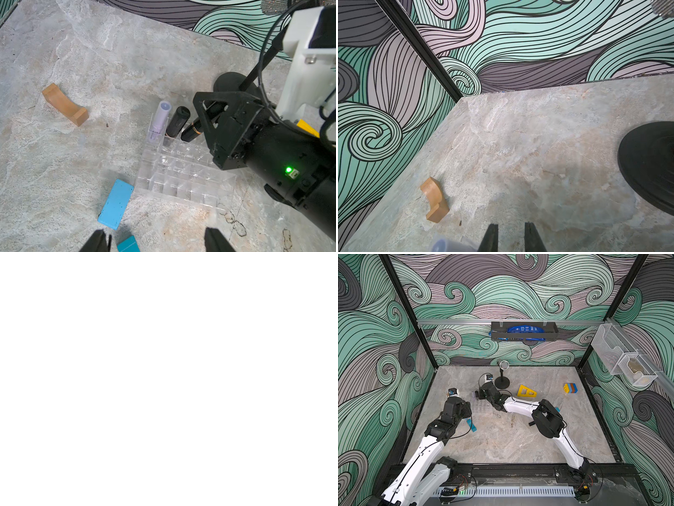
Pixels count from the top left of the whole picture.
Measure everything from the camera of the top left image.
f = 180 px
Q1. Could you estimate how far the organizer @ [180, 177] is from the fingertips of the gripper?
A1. Straight-line range from the fingertips to the organizer @ [180, 177]: 21.9 centimeters.

